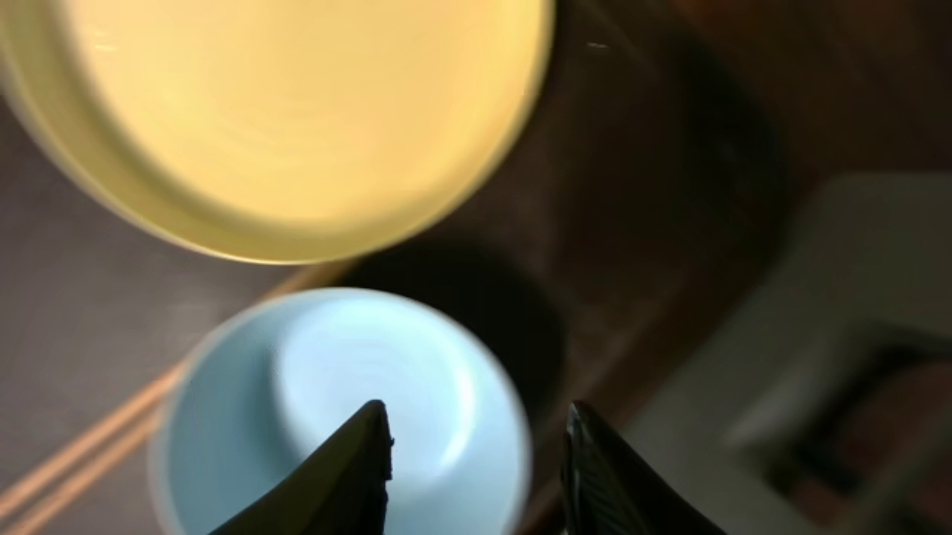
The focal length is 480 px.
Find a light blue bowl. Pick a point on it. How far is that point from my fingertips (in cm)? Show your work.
Where the fingertips would meet: pixel (470, 442), depth ≈ 9.5 cm
Light blue bowl: pixel (235, 433), depth ≈ 19.4 cm
Ahead = object depth - fingertip depth = 19.4 - 9.5 = 9.9 cm
Right of the fingertips ≈ -9.5 cm
Down from the fingertips ≈ 3.3 cm
Distance = √(ahead² + right² + down²) = √(9.9² + (-9.5)² + 3.3²) = 14.1 cm
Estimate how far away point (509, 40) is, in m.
0.182
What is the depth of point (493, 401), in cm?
20.4
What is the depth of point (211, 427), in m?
0.190
